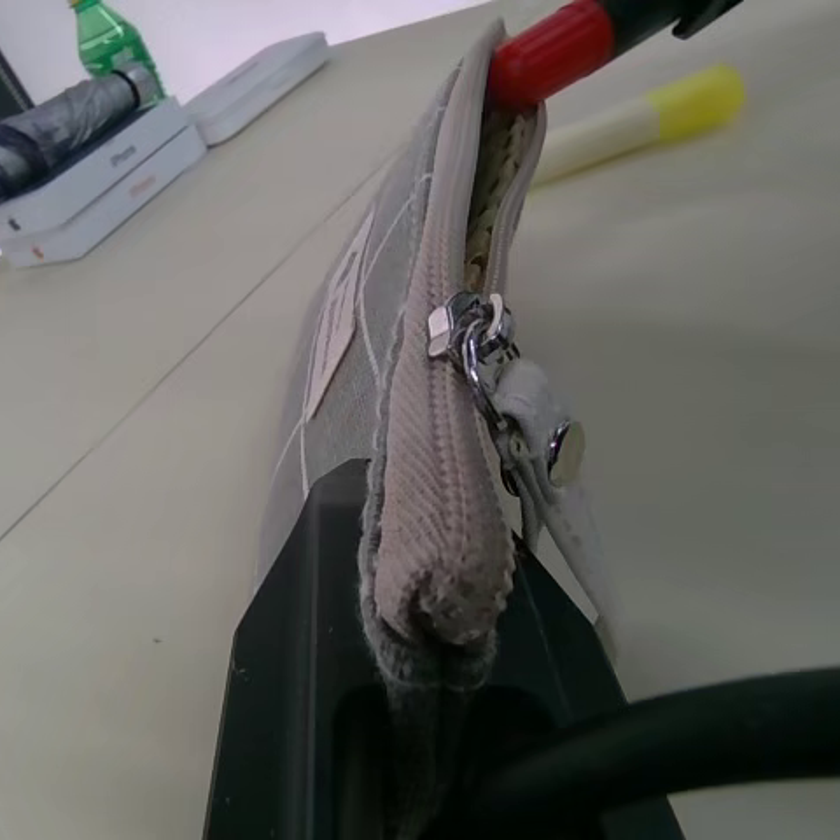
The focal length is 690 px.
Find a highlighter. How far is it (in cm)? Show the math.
Location: (634, 123)
Opposite edges: (626, 104), (644, 150)
Span in pixels = sqrt((644 - 626)^2 + (150 - 104)^2) = 49 px
Actual span ≈ 2.1 cm
Depth = focal length * actual span / span in pixels = 690 * 2.1 / 49 = 29.6 cm
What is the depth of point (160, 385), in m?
0.310
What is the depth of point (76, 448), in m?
0.298
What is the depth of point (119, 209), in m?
0.535
